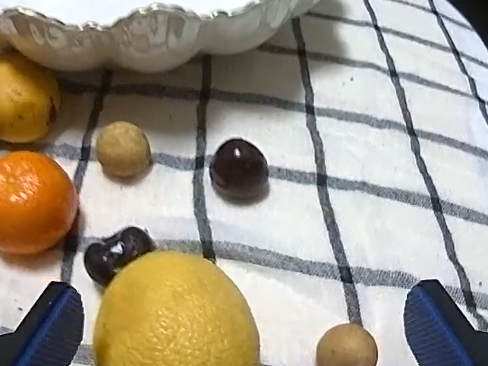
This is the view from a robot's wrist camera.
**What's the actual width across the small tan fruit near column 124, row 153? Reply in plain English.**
About 26 millimetres across.

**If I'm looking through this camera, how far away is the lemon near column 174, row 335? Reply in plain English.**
The camera is 126 millimetres from the lemon near column 174, row 335.

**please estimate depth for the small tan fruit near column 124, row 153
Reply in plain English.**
It's about 216 millimetres away.

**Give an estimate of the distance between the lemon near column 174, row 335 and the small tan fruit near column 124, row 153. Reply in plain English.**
I'd say 111 millimetres.

